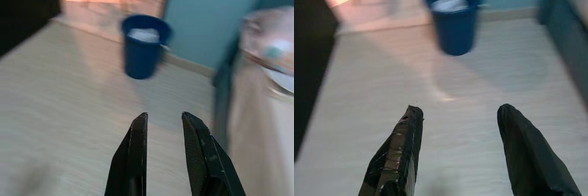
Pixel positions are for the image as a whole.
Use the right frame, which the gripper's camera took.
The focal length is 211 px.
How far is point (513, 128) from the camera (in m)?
0.085
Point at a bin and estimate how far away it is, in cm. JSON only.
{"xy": [454, 14], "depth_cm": 87.7}
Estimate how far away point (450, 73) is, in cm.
104.2
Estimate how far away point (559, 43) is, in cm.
99.5
